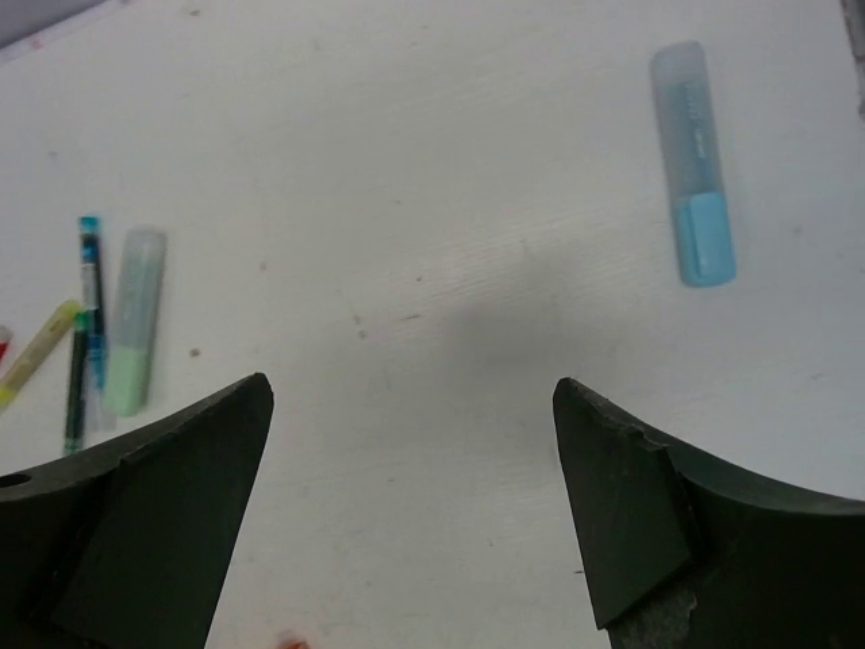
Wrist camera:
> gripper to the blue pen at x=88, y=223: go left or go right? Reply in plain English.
From the hand's current position, the blue pen at x=88, y=223 is to the left.
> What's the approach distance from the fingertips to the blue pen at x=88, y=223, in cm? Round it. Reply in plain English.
The along-axis distance from the fingertips to the blue pen at x=88, y=223 works out to 19 cm.
